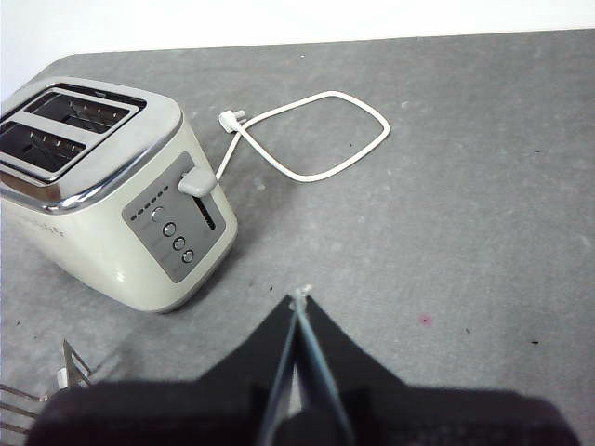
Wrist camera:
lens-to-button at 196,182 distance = 37.3 centimetres
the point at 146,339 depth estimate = 43.8 centimetres
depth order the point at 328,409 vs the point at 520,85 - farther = the point at 520,85
